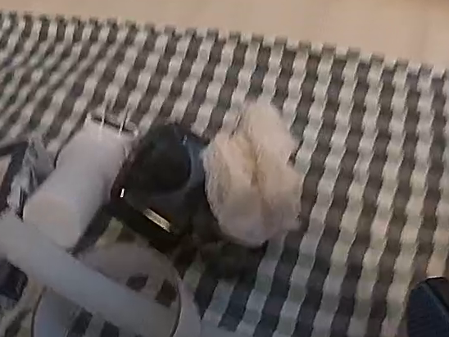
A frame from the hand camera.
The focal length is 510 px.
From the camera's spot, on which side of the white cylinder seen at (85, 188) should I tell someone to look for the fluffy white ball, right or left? right
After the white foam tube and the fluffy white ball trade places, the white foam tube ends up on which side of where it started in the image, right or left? right
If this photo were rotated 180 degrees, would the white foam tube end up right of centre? yes
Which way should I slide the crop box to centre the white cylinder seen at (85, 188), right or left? left
